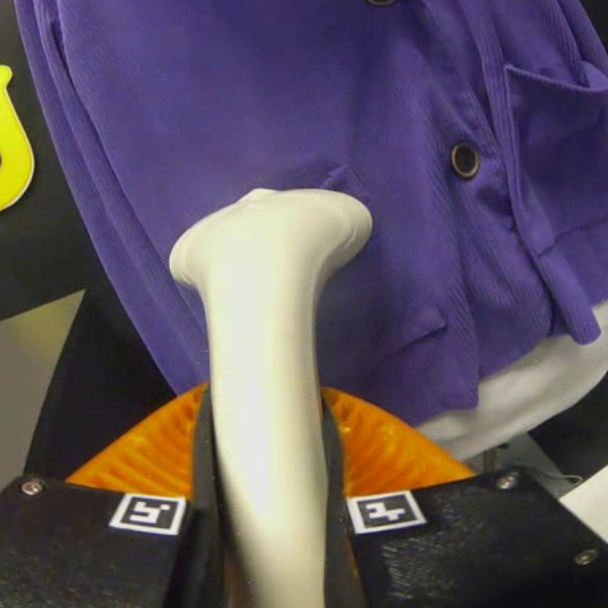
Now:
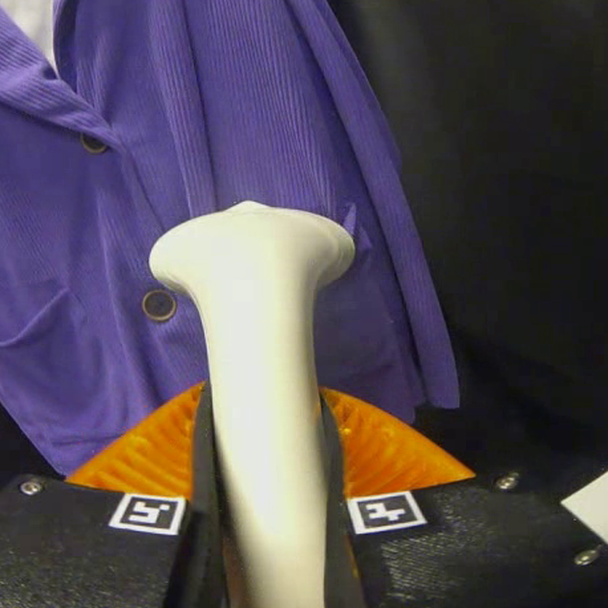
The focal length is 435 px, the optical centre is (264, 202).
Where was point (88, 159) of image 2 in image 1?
[387, 17]
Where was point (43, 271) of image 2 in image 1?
[329, 152]
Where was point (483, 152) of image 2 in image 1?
hidden
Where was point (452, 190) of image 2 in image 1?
hidden
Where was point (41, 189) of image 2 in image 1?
[326, 51]
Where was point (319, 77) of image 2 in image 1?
out of view
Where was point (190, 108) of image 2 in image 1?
out of view
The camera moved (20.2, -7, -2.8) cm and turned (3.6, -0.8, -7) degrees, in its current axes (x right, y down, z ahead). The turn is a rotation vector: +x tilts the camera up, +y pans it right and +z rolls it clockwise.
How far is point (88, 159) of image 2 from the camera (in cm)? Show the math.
In image 1: (387, 17)
Lens distortion: too large to triangulate
Estimated depth ≈ 26.1 cm
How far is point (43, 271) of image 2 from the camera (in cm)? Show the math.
In image 1: (329, 152)
Lens distortion: too large to triangulate
Estimated depth ≈ 28.0 cm
